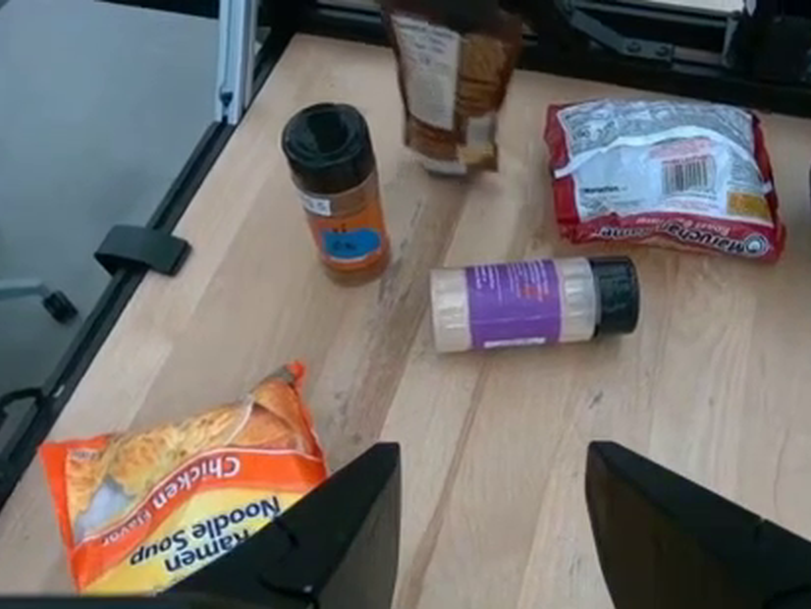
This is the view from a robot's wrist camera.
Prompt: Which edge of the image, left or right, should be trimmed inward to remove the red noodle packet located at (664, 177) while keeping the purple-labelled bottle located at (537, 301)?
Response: Right

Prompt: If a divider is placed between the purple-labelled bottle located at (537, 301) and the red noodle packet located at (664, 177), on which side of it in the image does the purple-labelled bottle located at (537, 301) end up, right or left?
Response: Left

